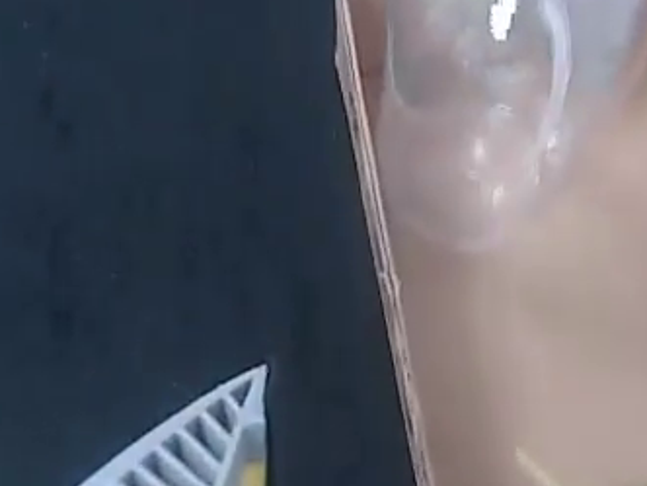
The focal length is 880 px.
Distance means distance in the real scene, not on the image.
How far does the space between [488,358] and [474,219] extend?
3.3 centimetres

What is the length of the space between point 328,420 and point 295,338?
0.020m

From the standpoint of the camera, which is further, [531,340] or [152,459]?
[531,340]

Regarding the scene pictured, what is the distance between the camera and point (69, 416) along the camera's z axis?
20.5cm

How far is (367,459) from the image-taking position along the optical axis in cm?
19.9

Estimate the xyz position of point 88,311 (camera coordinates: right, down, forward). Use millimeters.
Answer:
(-55, 16, 211)

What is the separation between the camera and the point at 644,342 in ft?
0.671

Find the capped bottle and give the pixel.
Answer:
(480,104)

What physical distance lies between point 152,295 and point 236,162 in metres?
0.038

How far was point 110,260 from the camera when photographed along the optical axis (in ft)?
0.703

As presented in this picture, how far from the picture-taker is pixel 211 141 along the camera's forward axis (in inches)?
8.73

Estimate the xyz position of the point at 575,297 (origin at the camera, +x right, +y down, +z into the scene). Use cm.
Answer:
(6.0, 1.3, 20.8)

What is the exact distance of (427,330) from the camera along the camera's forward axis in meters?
0.207

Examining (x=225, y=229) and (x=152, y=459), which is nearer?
(x=152, y=459)

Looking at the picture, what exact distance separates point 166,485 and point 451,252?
0.121m

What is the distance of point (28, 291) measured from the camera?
213 mm

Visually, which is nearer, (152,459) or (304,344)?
(152,459)

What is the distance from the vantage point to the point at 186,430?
0.112 metres
